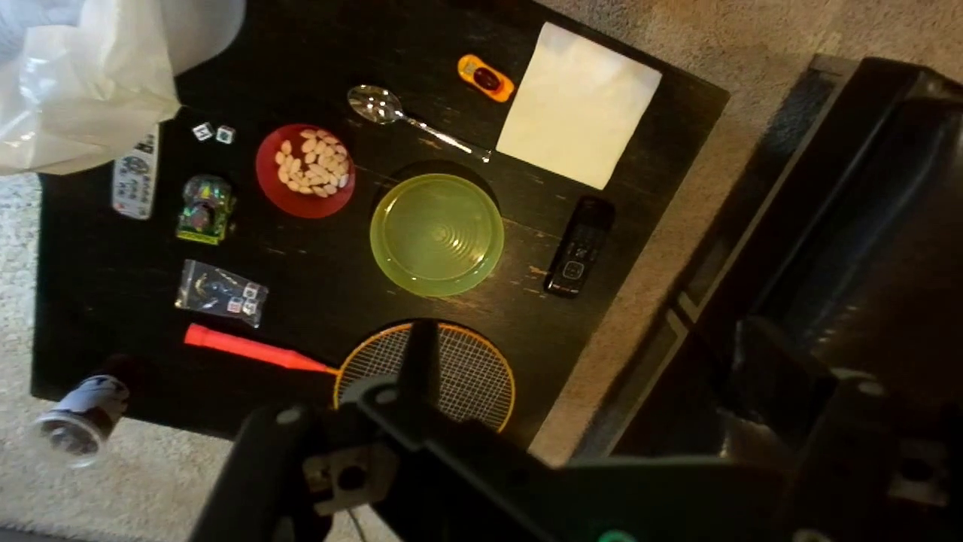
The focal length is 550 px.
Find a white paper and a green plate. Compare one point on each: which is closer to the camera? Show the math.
White paper: at (587, 89), depth ≈ 70.7 cm
Green plate: at (436, 223), depth ≈ 77.8 cm
Depths: 70.7 < 77.8
Closer to the camera: white paper
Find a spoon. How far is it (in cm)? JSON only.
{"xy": [376, 104], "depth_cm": 69.9}
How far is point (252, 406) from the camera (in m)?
0.906
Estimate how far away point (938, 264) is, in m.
0.852
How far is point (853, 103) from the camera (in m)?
0.975
